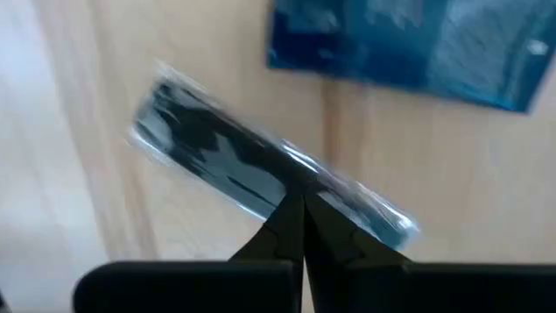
Let me know whether the surface at <272, 85> is farther from the camera than 5 cm. Yes.
Report the point-to-point distance between the surface at <393, 126> and the surface at <128, 110>. 10.6 cm.
Estimate how far from the lens the surface at <544, 144> is. 11.3 cm.
Camera distance of the surface at <279, 102>? 11.0 cm.
